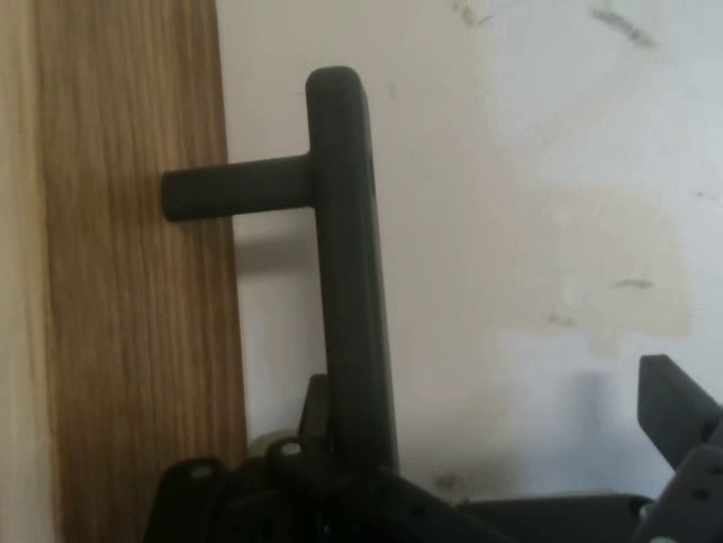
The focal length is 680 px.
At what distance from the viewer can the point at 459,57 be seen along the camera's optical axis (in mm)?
238

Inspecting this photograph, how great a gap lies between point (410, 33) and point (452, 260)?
8.2cm

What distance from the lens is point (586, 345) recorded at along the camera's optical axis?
0.735 ft

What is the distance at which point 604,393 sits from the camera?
22.2 cm

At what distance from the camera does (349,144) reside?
0.524ft

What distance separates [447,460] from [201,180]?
12.4 cm

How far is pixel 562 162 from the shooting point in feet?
0.753

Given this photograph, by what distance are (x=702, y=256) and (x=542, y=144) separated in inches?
2.43

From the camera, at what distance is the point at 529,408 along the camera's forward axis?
226mm

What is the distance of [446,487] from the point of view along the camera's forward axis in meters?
0.228

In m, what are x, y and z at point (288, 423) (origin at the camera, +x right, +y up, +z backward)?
(-0.025, -0.053, -0.237)

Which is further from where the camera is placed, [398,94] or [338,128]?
[398,94]

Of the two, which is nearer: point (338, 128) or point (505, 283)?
point (338, 128)

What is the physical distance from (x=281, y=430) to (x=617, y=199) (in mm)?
137

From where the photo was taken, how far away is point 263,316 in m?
0.243

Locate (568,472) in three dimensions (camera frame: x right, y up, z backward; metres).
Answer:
(0.066, -0.065, -0.222)

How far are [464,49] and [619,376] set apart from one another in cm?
12.1

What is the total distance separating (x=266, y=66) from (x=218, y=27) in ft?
0.076

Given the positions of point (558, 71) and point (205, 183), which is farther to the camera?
point (558, 71)

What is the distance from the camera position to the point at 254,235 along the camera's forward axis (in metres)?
0.245

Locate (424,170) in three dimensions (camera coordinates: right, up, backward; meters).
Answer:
(0.022, 0.035, -0.237)
